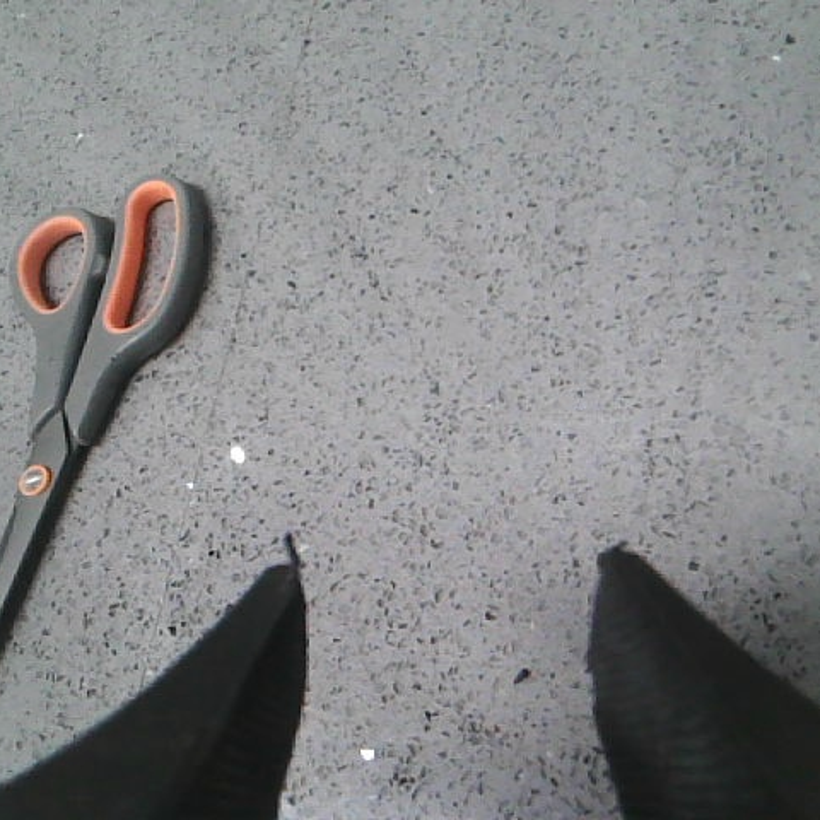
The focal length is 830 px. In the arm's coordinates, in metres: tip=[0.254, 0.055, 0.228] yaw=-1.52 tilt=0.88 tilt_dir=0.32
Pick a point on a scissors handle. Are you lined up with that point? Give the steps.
Scissors handle: pixel (120, 342)
Spot straight below the gripper: (596, 707)
Gap right in the image ≈ -0.147 m
Gap up in the image ≈ 0.126 m
Image right, in the arm's axes = (cos(yaw), sin(yaw)) = (cos(-1.52), sin(-1.52)) = (0.051, -0.999)
Image up, in the arm's axes = (-sin(yaw), cos(yaw)) = (0.999, 0.051)
Move = gap right * image right + gap up * image up = -0.147 * (0.051, -0.999) + 0.126 * (0.999, 0.051) = (0.118, 0.153) m
New position = tip + move = (0.254, 0.055) + (0.118, 0.153) = (0.372, 0.208) m
Length of the move = sqrt(0.118^2 + 0.153^2) = 0.193 m
Lined up (within 0.02 m)? 0.193 >= 0.02, so no
